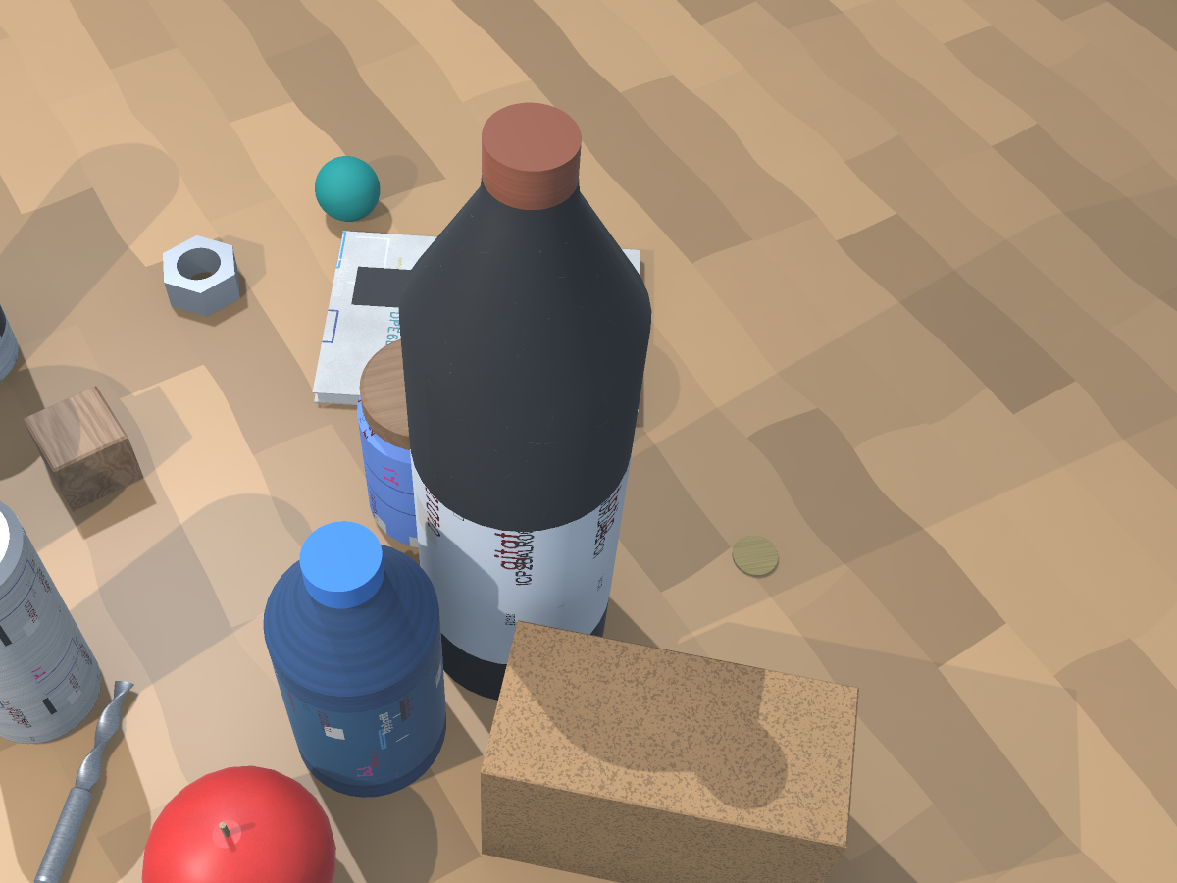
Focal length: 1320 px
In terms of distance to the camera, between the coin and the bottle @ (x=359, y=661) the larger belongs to the coin.
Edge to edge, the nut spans 4 centimetres.
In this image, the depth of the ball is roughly 77 centimetres.
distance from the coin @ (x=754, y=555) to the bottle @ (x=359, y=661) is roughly 25 centimetres
